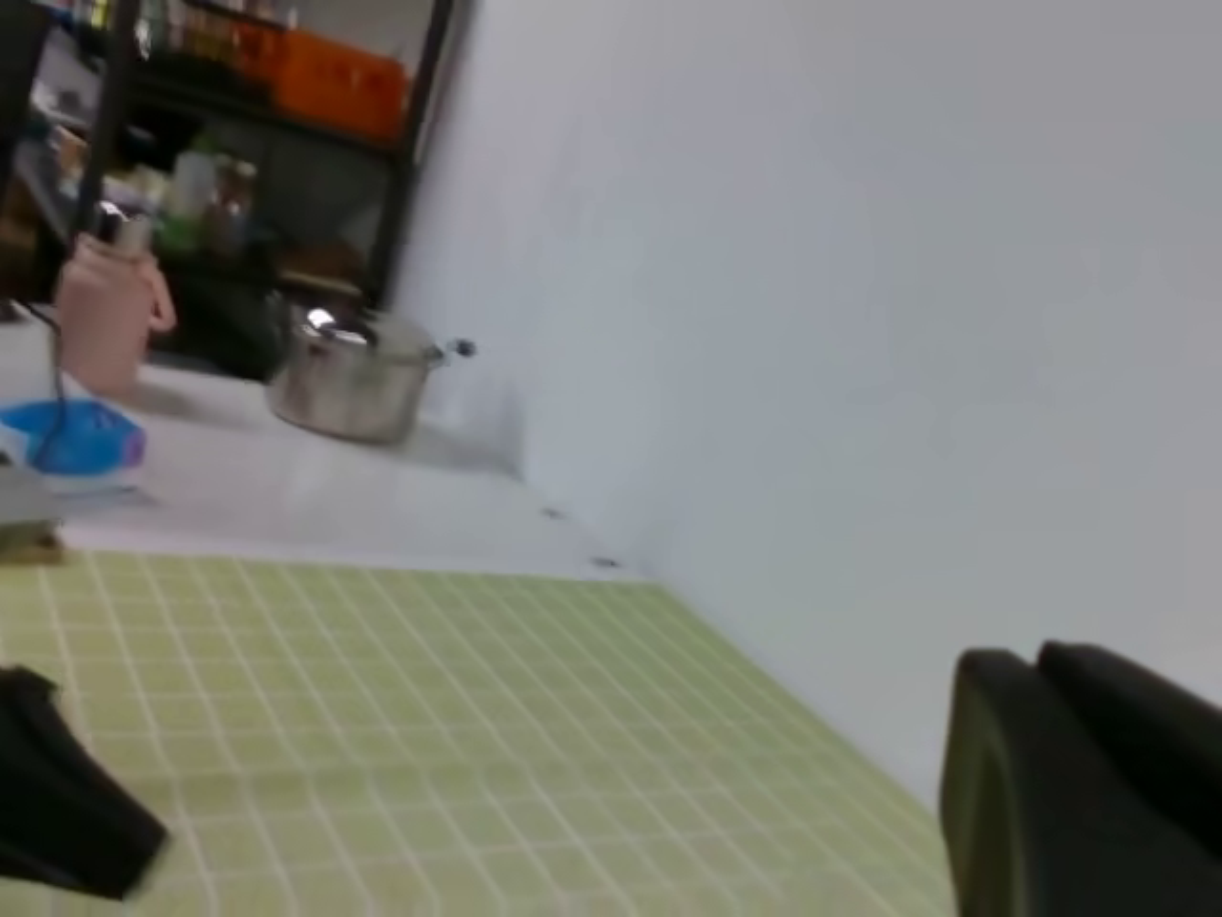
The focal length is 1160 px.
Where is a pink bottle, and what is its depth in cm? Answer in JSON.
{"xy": [107, 304], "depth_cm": 130.8}
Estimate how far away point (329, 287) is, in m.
1.899
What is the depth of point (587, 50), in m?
1.530
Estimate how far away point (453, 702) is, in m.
0.875
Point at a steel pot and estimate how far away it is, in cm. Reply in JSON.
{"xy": [354, 375], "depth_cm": 142.4}
